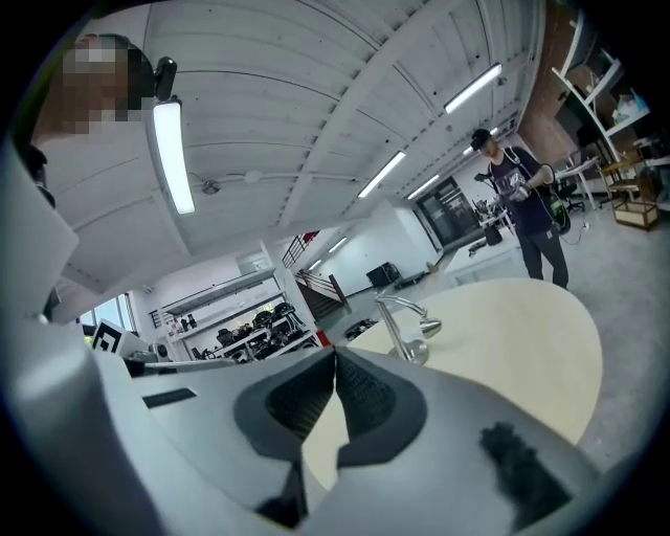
How far off is the lamp at (428, 327) from whoever took this picture? (in m) Number only.
0.40

How far off is the point at (270, 233) from whoever took this picture? (in m) Number only.
3.26

How far off is the point at (429, 176) from whoever took this picture? (in m) Number only.
4.22

